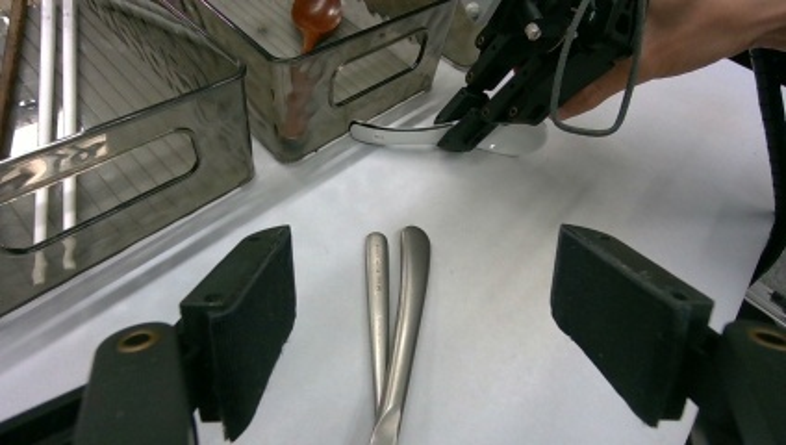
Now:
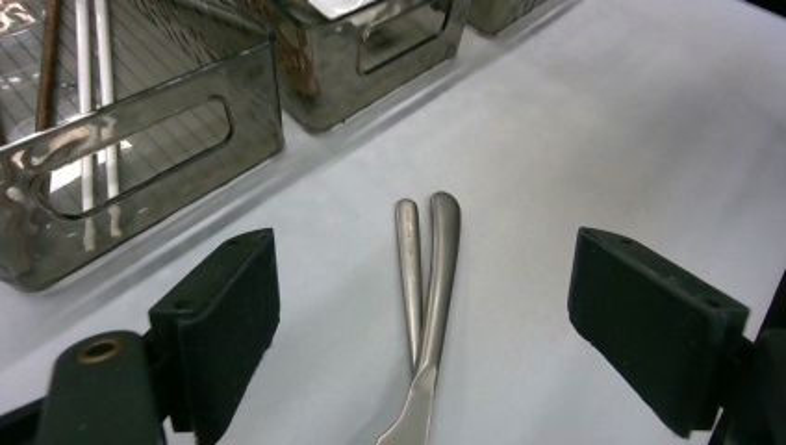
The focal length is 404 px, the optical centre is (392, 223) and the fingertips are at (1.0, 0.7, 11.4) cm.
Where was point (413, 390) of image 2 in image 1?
[376, 434]
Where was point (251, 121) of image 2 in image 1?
[221, 149]
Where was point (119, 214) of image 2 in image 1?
[74, 245]
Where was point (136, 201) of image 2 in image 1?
[94, 231]
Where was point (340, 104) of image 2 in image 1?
[312, 134]
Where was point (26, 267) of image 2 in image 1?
out of view
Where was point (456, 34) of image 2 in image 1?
[432, 66]
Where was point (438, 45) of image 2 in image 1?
[413, 77]
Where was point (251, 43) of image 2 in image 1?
[221, 74]
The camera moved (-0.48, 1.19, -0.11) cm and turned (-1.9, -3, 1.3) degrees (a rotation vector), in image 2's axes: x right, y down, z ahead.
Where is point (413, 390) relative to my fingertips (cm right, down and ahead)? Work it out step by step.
Match in image 1: (376, 434)
Lens distortion: small
Corrected for the turn = (376, 434) rotated by (1.9, 3, -1.3) degrees = (402, 417)
Parallax in y = 417 − 390 = 27 px
Pixels from centre = 417 − 223 = 194 px
Depth = (focal length × move down − pixels from centre × move ahead) / parallax = (404 × 1.19 − 194 × (-0.11)) / 27 = (480.76 − (-21.34)) / 27 = 502.1 / 27 = 18.6 cm
Right of the camera = (x − centre x) × depth / focal length = (413 − 392) × 18.6 / 404 = 1.0 cm
Down from the camera = (y − centre y) × depth / focal length = (390 − 223) × 18.6 / 404 = 7.7 cm
Offset = (right, down, depth) − fingertips = (1.0, 7.7, 18.6) − (1.0, 0.7, 11.4) = (0.0, 7.0, 7.2) cm
Between the fingers? no
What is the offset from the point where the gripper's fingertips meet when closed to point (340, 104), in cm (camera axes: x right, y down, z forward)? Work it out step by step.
Match in image 1: (312, 134)
Lens distortion: small
Corrected for the turn = (312, 134) rotated by (1.9, 3, -1.3) degrees = (331, 122)
Parallax in y = 122 − 104 = 18 px
Pixels from centre = 122 − 223 = -101 px
Depth = (focal length × move down − pixels from centre × move ahead) / parallax = (404 × 1.19 − (-101) × (-0.11)) / 18 = (480.76 − 11.11) / 18 = 469.65 / 18 = 26.1 cm
Right of the camera = (x − centre x) × depth / focal length = (340 − 392) × 26.1 / 404 = -3.4 cm
Down from the camera = (y − centre y) × depth / focal length = (104 − 223) × 26.1 / 404 = -7.7 cm
Offset = (right, down, depth) − fingertips = (-3.4, -7.7, 26.1) − (1.0, 0.7, 11.4) = (-4.4, -8.4, 14.7) cm
Between the fingers? no
